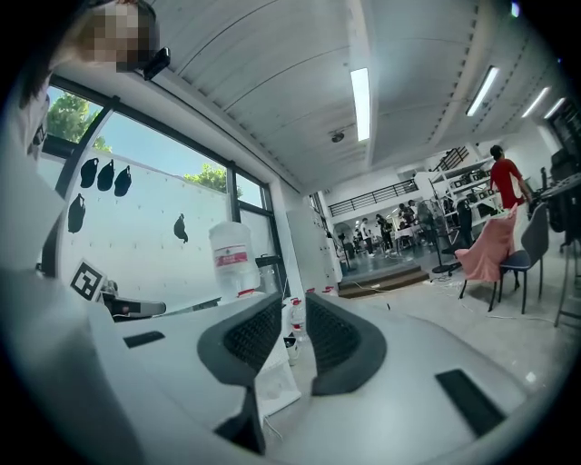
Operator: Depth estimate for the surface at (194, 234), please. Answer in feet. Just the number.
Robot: 4.0
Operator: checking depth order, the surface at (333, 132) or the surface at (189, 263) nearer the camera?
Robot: surface at (189, 263)
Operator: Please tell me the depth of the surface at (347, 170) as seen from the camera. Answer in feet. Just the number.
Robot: 9.7
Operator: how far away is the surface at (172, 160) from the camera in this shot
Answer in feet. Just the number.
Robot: 3.8
